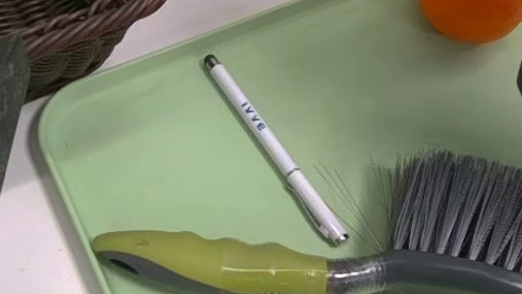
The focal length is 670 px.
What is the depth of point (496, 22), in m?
0.407
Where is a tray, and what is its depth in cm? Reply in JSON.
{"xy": [370, 89], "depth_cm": 41.8}
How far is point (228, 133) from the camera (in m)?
0.392
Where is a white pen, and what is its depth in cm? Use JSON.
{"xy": [319, 213], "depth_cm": 36.0}
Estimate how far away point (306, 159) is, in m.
0.386
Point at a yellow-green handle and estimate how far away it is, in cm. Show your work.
Location: (223, 267)
Edges: (94, 249), (326, 281)
Span in the image = √((326 - 94)² + (281 - 249)²) = 234 px
True span ≈ 11.4 cm
Depth = focal length · true span / span in the image = 670 · 11.4 / 234 = 32.6 cm
